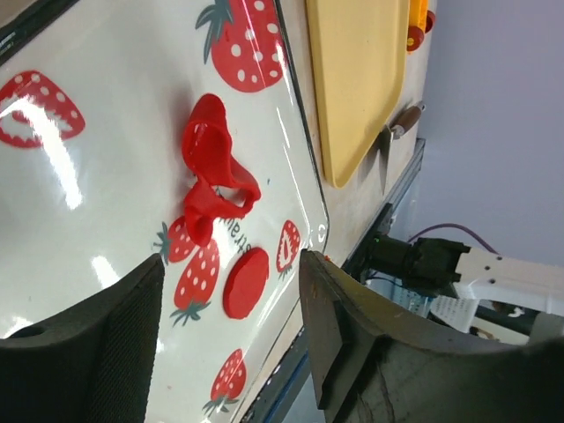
Q1. If the camera focused exactly on the dough, would the wrapper be blurred because it lies in front of the focus or behind the focus?
A1. Behind the focus

Q2. If you scatter-plot the objects' pixel coordinates on matplotlib's default y-up axes without inverting them, which of the wrapper or the dough is plotted lower?
A2. The dough

